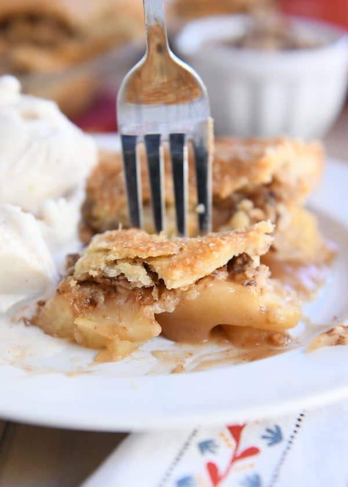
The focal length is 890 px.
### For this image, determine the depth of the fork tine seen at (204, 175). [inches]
9.6

